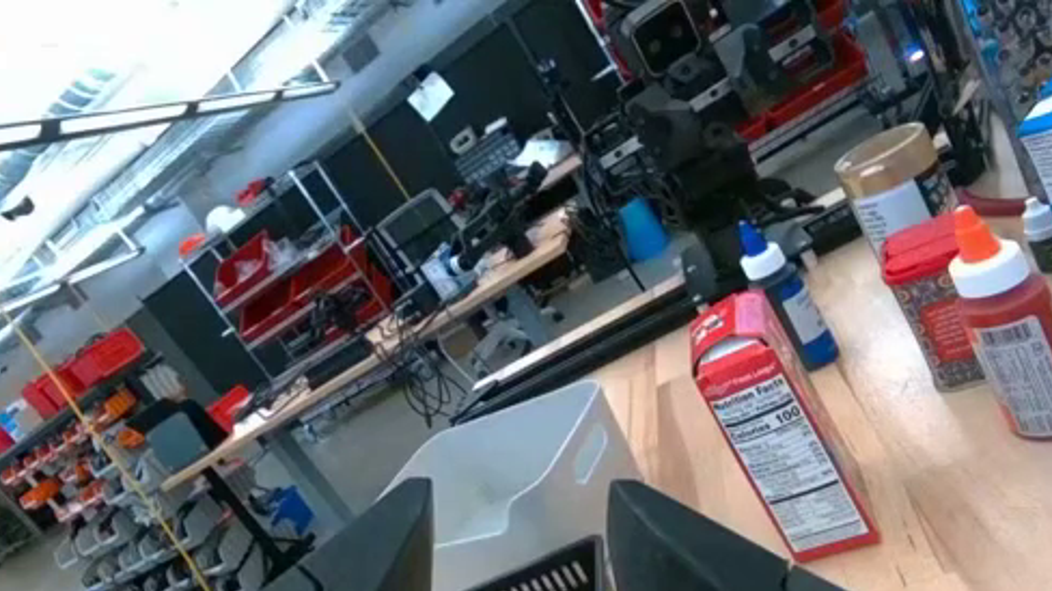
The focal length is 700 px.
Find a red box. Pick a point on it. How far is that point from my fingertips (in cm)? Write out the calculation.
Where the fingertips would meet: at (525, 516), depth: about 11.0 cm
Red box: at (749, 374), depth: about 31.7 cm
Forward = object depth - fingertip depth = 31.7 - 11.0 = 20.7 cm
Right of the fingertips: about 12.1 cm
Down from the fingertips: about -2.8 cm
Straight-line distance = sqrt(forward^2 + right^2 + down^2) = sqrt(20.7^2 + 12.1^2 + (-2.8)^2) = 24.1 cm
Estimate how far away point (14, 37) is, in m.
3.457
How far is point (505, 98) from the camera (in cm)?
444.1
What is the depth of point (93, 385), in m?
2.735
